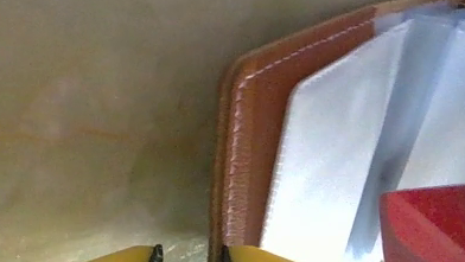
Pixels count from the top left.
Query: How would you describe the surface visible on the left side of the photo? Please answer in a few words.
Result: A mottled, beige-brown surface
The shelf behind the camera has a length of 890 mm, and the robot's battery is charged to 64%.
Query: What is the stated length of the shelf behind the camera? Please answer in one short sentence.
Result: The stated length of the shelf is 890 mm.
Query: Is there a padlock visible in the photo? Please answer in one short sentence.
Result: No, there is no padlock visible in the photo.
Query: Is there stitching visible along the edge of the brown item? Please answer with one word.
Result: Yes
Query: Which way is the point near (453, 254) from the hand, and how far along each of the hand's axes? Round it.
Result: About 0.08 meters to the right, 0.04 meters down and 0.04 meters forward.
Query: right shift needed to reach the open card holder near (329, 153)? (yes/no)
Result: yes
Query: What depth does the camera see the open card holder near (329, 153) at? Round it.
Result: Depth: 0.12 meters.
